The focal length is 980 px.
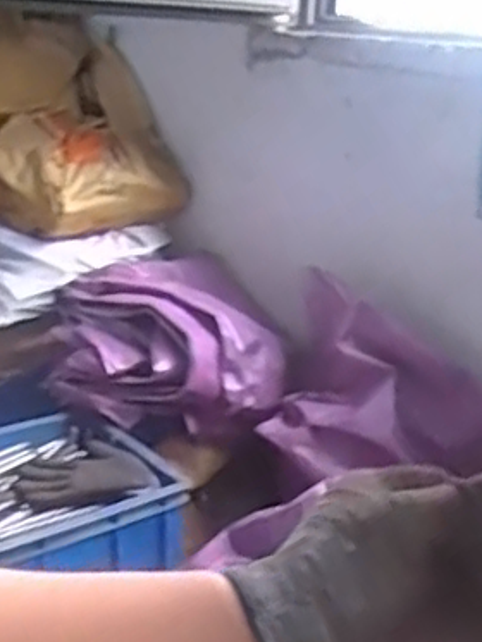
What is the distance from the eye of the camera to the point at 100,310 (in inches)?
57.38

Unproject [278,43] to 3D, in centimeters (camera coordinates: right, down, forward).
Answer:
(5.9, -44.6, 157.4)

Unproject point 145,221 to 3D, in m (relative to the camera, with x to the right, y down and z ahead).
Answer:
(-0.170, -0.178, 1.749)

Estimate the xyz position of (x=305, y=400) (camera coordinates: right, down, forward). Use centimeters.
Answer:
(8.9, 10.9, 135.5)

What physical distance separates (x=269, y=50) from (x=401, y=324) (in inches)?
20.78

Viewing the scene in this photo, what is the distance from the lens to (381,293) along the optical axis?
1363 mm

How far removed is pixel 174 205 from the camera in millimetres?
1767

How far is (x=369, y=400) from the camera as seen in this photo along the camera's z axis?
1342 millimetres

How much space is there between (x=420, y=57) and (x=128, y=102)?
0.625 m

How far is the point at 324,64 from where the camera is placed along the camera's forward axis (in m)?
1.432

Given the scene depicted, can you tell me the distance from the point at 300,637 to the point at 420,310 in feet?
3.233

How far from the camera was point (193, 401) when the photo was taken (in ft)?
4.333

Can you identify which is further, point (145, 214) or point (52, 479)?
point (145, 214)

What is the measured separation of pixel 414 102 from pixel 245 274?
0.493m

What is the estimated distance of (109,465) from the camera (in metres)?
1.248

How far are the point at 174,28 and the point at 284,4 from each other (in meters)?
0.233

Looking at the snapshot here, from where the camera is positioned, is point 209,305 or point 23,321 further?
point 23,321

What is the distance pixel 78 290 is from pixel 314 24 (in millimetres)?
567

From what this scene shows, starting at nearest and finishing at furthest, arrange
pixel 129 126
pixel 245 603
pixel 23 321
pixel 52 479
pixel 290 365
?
pixel 245 603 < pixel 52 479 < pixel 290 365 < pixel 23 321 < pixel 129 126

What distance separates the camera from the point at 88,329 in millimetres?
1459

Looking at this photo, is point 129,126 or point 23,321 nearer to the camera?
point 23,321

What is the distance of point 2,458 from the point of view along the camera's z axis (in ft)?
4.385

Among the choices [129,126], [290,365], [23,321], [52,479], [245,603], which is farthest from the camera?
[129,126]
